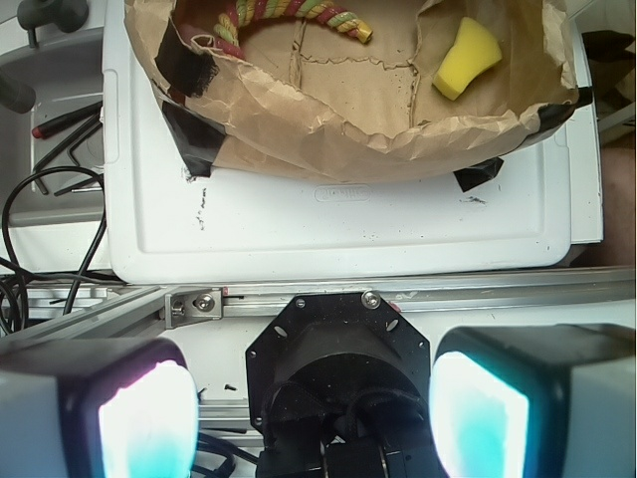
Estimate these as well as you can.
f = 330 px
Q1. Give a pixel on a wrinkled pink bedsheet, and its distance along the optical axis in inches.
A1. Not in this picture

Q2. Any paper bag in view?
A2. Yes

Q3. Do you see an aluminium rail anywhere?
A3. Yes

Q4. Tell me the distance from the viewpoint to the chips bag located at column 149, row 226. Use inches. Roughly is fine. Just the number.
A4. No chips bag in this image

